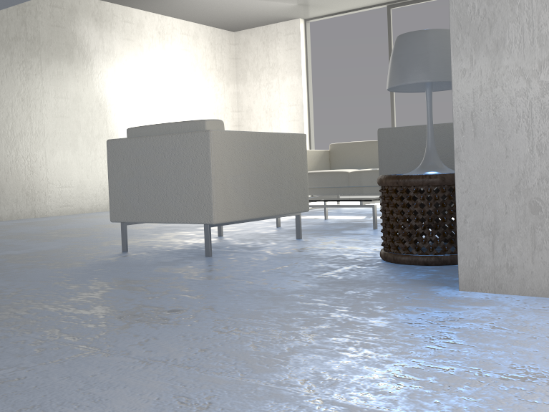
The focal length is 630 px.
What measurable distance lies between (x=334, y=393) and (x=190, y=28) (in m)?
8.19

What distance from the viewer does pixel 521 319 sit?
156 centimetres

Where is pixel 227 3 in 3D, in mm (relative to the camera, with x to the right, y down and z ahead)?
(-589, -2515, 7844)

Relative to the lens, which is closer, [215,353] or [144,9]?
[215,353]

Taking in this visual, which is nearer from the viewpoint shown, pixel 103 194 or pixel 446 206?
pixel 446 206

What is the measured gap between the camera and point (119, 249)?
347cm

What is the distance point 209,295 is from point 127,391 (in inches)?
34.8

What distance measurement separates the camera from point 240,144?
309 centimetres

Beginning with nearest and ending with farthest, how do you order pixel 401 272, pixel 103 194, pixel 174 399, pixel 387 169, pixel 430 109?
pixel 174 399 → pixel 401 272 → pixel 430 109 → pixel 387 169 → pixel 103 194

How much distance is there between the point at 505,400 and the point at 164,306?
1123 millimetres

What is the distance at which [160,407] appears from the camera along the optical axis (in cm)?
108

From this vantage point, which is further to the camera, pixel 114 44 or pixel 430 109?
pixel 114 44

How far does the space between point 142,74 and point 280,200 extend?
5.22 metres

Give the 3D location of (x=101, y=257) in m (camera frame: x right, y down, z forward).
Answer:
(-0.85, 0.25, 3.16)

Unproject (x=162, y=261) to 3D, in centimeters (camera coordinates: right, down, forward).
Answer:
(-51, 25, 290)

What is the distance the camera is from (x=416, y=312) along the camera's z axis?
5.52 ft

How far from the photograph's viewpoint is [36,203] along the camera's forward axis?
6834 mm

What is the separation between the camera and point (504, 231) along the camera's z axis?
185 cm

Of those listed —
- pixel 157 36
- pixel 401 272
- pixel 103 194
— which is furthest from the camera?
pixel 157 36

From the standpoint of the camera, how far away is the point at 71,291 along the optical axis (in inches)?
87.7

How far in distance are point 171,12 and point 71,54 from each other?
5.25 ft

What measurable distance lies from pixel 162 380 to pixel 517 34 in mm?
1346

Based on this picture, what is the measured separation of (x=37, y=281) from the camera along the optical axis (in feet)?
8.20
